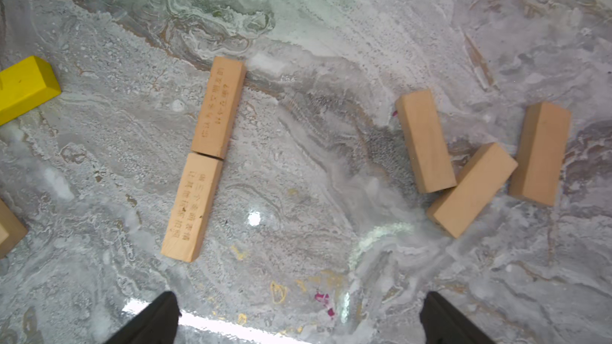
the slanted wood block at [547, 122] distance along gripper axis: 13.2 cm
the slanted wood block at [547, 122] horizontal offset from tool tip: Right by 19.8 cm
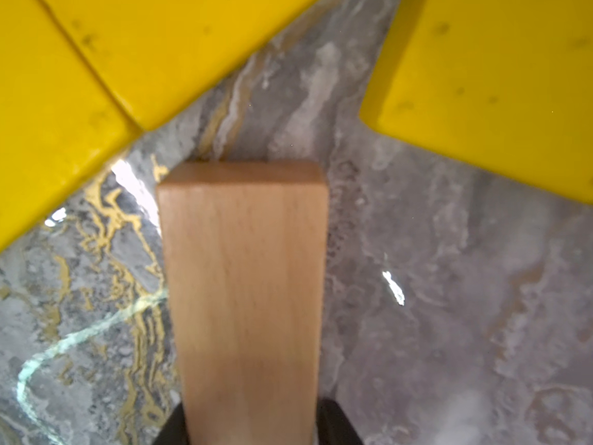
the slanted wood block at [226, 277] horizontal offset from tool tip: Left by 0.5 cm
